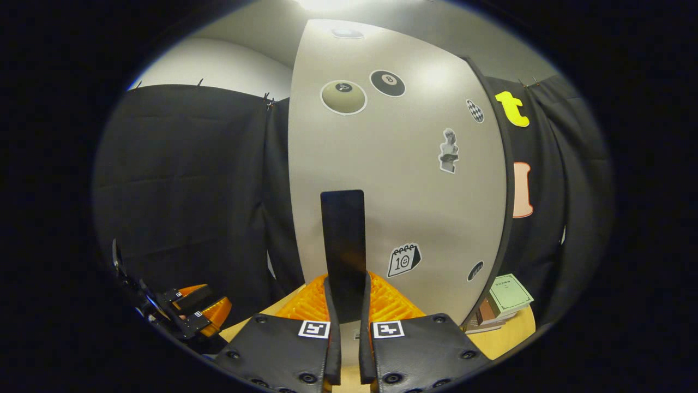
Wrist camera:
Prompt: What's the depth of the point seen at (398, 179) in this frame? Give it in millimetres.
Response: Approximately 160 mm.

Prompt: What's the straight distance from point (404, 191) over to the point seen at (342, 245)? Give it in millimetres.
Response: That's roughly 89 mm.

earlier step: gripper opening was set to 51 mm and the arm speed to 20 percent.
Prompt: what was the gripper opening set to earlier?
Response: the gripper opening was set to 51 mm.

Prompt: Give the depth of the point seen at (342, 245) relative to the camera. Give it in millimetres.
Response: 113 mm.

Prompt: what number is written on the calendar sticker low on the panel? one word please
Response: 10

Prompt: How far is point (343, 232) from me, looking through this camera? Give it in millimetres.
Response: The camera is 112 mm from point (343, 232).

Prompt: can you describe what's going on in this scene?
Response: a gripper with orange-backed fingers is holding a dark, flat object upright in front of a big pale panel covered in stickers. black curtains hang on both sides, and a second gripper-like device is visible at the lower left. there's also a small stack of books or boxes on a wooden surface at the lower right.

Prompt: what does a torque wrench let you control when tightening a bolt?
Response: how much twisting force is applied

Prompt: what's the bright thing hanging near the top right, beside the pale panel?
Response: it's a yellow cutout shaped like a lowercase letter t.

